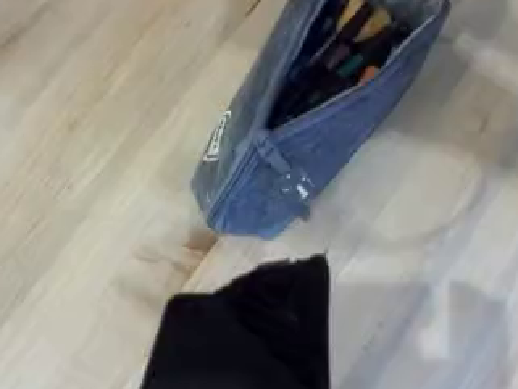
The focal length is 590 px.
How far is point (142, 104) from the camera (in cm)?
46.3
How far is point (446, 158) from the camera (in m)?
0.468
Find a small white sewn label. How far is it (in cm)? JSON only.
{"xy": [212, 155], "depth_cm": 41.4}
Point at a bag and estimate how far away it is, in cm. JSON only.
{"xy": [273, 162], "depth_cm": 36.7}
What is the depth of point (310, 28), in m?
0.418
